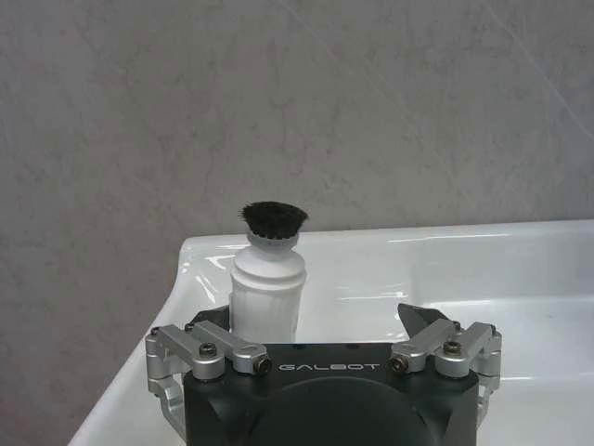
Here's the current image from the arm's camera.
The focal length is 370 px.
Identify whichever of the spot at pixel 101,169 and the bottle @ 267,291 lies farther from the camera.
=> The spot at pixel 101,169.
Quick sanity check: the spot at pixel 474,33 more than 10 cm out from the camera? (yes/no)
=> Yes.
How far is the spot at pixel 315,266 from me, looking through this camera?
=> Around 33 cm.
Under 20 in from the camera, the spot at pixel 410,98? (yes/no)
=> Yes.
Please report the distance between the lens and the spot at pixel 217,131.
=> Around 32 cm.
